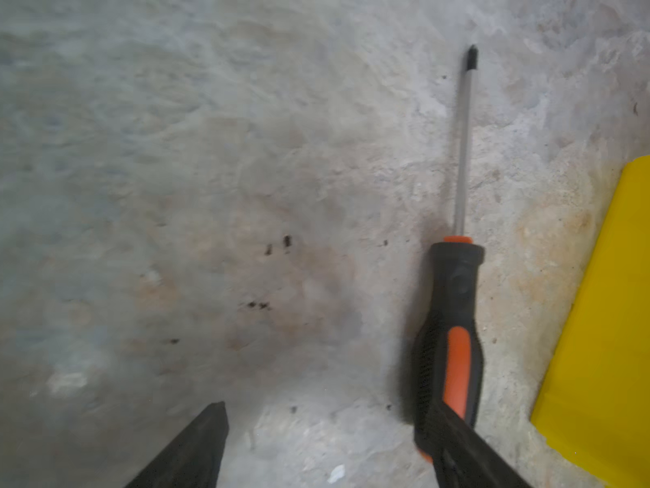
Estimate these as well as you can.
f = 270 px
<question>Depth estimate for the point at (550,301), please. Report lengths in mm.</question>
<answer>181</answer>
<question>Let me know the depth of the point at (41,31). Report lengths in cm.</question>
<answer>8.7</answer>
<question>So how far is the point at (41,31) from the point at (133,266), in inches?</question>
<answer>2.8</answer>
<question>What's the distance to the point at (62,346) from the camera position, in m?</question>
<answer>0.088</answer>
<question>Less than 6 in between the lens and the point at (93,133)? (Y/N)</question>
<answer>Y.</answer>
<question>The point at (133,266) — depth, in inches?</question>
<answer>3.7</answer>
